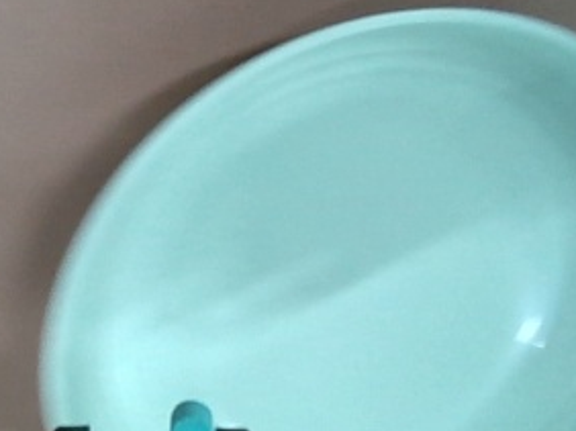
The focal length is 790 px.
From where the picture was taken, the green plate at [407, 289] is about 251 millimetres away.
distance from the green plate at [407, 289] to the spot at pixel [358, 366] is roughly 30 millimetres
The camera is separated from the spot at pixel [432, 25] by 195 millimetres.
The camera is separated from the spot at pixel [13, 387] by 233 millimetres.
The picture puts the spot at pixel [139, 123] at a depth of 212 millimetres.
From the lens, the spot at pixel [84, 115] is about 207 millimetres away.
